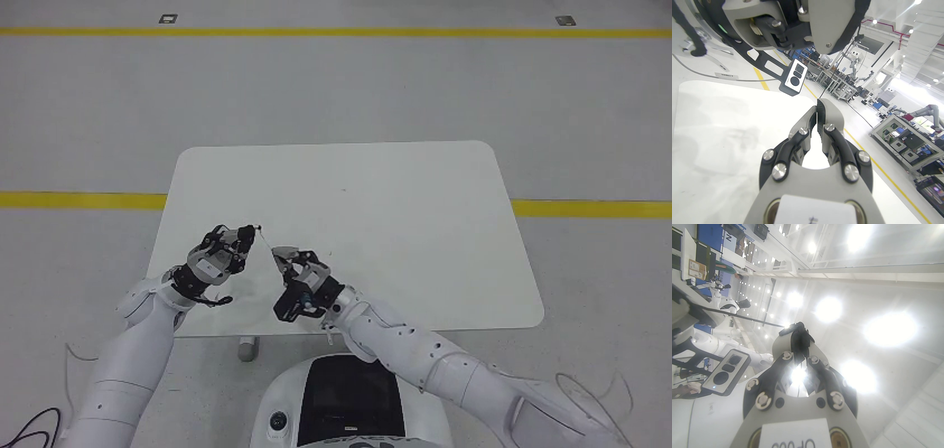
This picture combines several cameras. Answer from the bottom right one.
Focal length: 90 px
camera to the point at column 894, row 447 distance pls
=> roughly 1.48 m
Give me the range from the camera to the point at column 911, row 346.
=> roughly 1.67 m
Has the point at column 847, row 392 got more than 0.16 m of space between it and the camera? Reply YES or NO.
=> NO
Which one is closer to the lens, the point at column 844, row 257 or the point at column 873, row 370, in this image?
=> the point at column 873, row 370
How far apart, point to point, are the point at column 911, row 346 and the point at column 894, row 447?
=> roughly 1.65 m
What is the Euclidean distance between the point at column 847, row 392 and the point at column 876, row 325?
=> roughly 2.35 m
